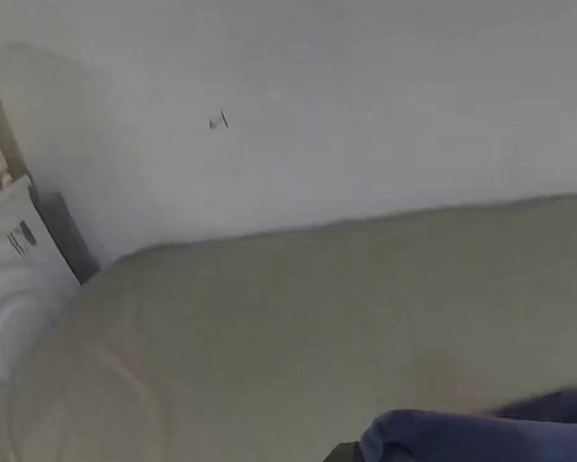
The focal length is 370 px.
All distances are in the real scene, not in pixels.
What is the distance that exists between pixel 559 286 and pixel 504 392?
199 mm

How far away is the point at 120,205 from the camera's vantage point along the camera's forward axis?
1.01 metres

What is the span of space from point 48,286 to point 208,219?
0.51 meters

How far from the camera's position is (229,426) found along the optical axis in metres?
0.38

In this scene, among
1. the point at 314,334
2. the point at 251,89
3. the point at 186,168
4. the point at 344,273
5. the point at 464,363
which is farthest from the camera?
the point at 186,168

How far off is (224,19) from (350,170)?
1.367 feet

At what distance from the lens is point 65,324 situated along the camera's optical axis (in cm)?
75.7

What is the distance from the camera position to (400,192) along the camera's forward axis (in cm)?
76.4

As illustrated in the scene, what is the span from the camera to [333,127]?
74.4cm

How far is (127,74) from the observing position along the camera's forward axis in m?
0.81

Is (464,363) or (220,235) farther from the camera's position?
(220,235)

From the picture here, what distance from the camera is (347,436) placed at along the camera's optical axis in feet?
1.05

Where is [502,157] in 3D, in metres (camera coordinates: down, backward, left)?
(-0.164, -0.659, -0.419)

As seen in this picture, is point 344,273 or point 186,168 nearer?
point 344,273

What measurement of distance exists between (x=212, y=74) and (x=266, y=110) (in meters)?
0.14

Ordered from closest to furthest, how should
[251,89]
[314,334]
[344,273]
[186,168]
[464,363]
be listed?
[464,363]
[314,334]
[344,273]
[251,89]
[186,168]

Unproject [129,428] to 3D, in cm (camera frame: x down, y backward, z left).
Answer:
(24.4, -42.1, 22.3)

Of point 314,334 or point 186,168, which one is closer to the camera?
point 314,334

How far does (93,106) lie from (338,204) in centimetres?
68.8

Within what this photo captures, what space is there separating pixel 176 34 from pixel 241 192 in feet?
1.29

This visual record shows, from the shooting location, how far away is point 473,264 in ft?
1.64

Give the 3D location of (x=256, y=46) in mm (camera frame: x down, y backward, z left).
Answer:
(-374, -707, 79)

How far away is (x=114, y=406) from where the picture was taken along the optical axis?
18.43 inches
